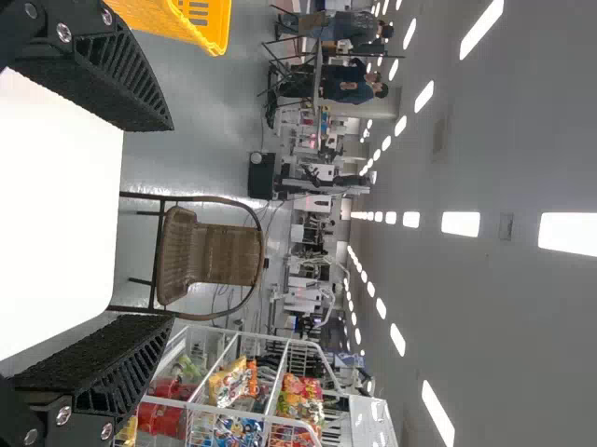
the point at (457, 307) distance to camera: 4351 millimeters.
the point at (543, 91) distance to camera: 3021 millimeters.
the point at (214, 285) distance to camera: 3739 millimeters.
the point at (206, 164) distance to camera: 3079 millimeters.
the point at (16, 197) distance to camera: 450 millimeters.
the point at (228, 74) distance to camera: 3444 millimeters.
